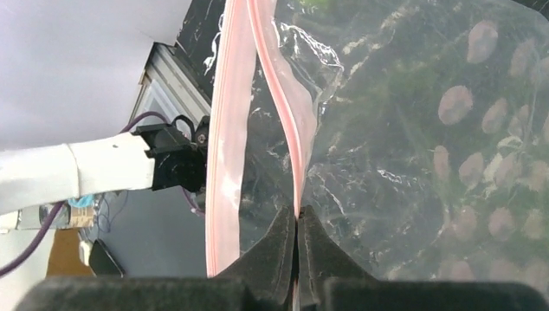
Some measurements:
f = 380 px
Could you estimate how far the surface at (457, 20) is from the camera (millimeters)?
Looks like 373mm.
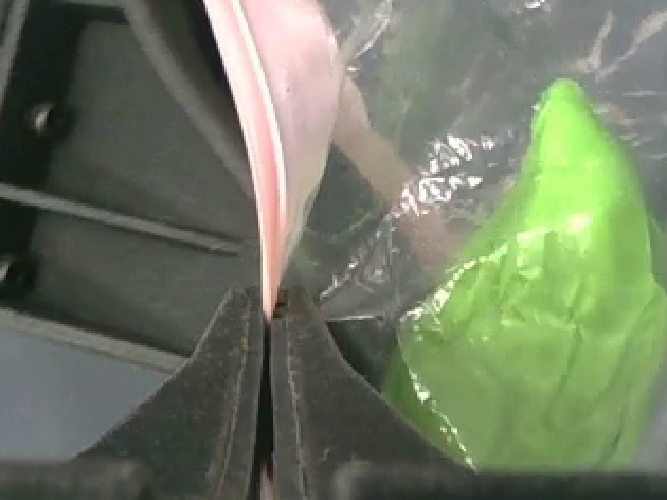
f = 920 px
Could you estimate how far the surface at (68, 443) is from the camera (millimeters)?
Looks like 691mm.
